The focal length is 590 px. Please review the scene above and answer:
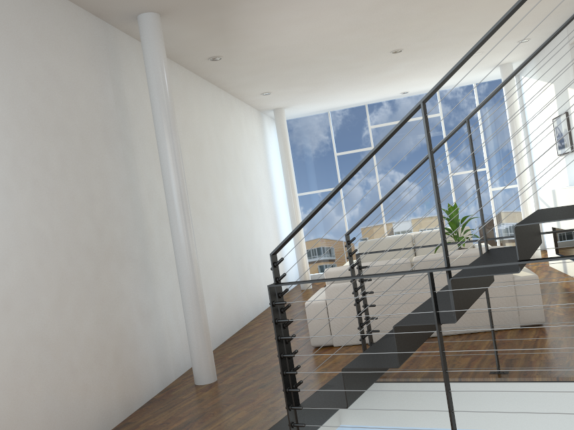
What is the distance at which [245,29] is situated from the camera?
4.42 meters

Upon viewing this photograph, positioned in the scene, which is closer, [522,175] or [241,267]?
[241,267]

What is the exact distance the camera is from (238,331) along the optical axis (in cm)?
550

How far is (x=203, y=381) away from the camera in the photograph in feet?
12.4

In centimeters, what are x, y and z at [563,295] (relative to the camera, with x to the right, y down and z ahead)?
(227, 66, 490)

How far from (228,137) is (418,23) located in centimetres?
222

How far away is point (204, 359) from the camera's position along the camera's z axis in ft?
12.4

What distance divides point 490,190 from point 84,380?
21.9 ft

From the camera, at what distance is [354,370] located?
2.55 meters

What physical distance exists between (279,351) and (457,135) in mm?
6581

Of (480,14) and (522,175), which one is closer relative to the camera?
(480,14)

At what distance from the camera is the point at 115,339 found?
10.9 ft

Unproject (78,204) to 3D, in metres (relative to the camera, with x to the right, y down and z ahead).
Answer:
(-1.12, -0.06, 3.17)

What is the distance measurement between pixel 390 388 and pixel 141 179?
2080 mm

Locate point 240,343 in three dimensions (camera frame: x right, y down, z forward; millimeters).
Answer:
(-386, 1070, 4925)

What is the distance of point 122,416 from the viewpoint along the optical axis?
327 centimetres

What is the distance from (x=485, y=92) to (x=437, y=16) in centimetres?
375

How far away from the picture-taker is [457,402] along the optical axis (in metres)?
3.15

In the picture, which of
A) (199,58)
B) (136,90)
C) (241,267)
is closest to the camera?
(136,90)

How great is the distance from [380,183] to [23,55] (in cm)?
630

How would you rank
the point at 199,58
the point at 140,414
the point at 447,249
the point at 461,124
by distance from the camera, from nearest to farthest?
the point at 447,249 < the point at 461,124 < the point at 140,414 < the point at 199,58

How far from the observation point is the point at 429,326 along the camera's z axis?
2766mm

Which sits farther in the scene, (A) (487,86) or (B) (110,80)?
(A) (487,86)
